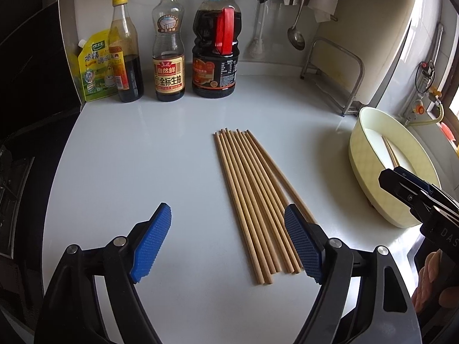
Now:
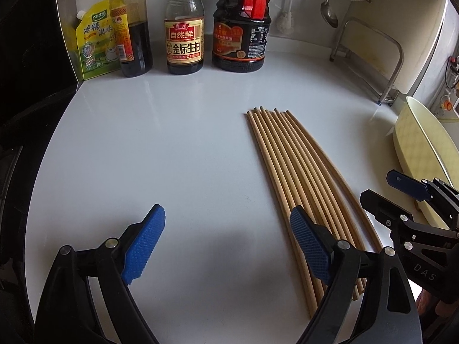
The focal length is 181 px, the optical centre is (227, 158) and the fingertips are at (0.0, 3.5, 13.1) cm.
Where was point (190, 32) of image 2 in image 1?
[173, 68]
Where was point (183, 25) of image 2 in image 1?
[167, 63]
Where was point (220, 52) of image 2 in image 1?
[197, 82]
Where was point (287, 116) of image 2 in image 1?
[246, 134]
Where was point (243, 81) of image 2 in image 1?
[217, 105]
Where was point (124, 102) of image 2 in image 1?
[122, 124]
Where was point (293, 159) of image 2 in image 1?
[248, 173]
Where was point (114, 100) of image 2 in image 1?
[114, 122]
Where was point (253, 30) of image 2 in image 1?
[223, 64]
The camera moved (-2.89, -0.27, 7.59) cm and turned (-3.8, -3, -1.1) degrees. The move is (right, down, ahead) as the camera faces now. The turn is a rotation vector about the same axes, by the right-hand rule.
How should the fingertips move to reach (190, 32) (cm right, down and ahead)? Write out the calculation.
Same point in image 1: (173, 68)
Lens distortion: too large to triangulate
Depth ≈ 22.3 cm
Right of the camera ≈ -5.7 cm
Down from the camera ≈ -19.0 cm
From the fingertips = (right, down, depth) - fingertips = (-5.7, -19.0, 22.3) - (0.0, 3.5, 13.1) = (-5.7, -22.5, 9.2) cm
Would closing now pinch that exact spot? no
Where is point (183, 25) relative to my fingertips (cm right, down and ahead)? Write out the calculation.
Same point in image 1: (167, 63)
Lens distortion: too large to triangulate
Depth ≈ 20.9 cm
Right of the camera ≈ -6.6 cm
Down from the camera ≈ -19.7 cm
From the fingertips = (right, down, depth) - fingertips = (-6.6, -19.7, 20.9) - (0.0, 3.5, 13.1) = (-6.6, -23.2, 7.8) cm
Would closing now pinch that exact spot? no
